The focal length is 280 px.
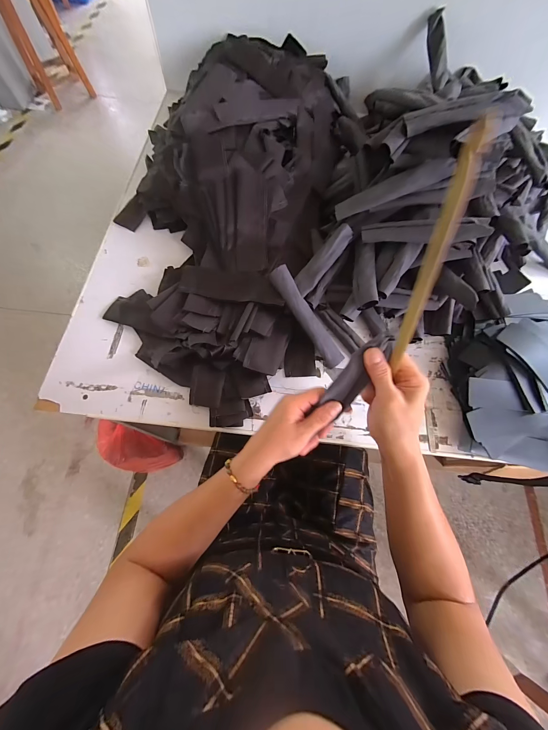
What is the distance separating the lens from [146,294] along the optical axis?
508mm

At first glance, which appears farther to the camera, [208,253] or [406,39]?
[406,39]

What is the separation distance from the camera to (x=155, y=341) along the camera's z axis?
18.60 inches

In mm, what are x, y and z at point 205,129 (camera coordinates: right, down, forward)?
(-132, -452, 534)

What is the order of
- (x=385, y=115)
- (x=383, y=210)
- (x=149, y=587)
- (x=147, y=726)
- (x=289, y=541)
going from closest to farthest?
(x=147, y=726), (x=149, y=587), (x=289, y=541), (x=383, y=210), (x=385, y=115)

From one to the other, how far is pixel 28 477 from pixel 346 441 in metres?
1.280

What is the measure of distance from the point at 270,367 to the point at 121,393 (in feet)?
0.796

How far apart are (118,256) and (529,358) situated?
0.742m

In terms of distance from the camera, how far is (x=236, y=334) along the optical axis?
0.445 metres

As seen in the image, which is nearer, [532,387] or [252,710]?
[252,710]

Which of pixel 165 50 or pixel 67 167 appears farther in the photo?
pixel 67 167

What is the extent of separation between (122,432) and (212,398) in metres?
0.644

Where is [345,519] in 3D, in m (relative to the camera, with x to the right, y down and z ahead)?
(0.129, 0.278, 0.503)

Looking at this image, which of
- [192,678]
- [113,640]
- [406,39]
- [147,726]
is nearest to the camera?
[147,726]

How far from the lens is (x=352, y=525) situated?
50.3 centimetres

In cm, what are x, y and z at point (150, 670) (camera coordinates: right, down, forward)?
(-8.3, 20.5, 18.7)

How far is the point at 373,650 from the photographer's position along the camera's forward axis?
22.8 cm

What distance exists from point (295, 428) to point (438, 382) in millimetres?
304

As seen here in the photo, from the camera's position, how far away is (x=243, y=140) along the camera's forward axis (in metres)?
0.525

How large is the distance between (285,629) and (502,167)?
0.766m

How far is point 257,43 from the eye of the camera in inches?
23.60

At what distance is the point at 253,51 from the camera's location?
1.934 ft

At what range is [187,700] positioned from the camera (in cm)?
17.6
